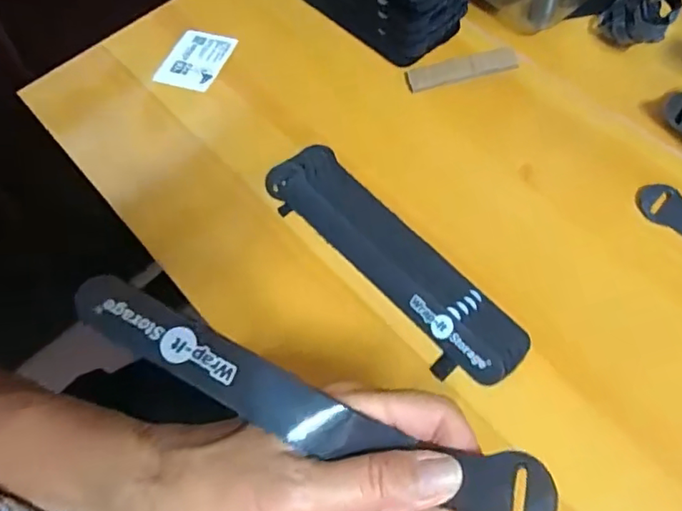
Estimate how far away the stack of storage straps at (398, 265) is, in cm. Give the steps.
Endpoints: (278, 165), (505, 378)
Physical span: about 19.8 cm
Span in pixels = sqrt((505 - 278)^2 + (378 - 165)^2) = 311 px
Focal length: about 550 px
Depth = focal length * physical span / span in pixels = 550 * 19.8 / 311 = 35.0 cm
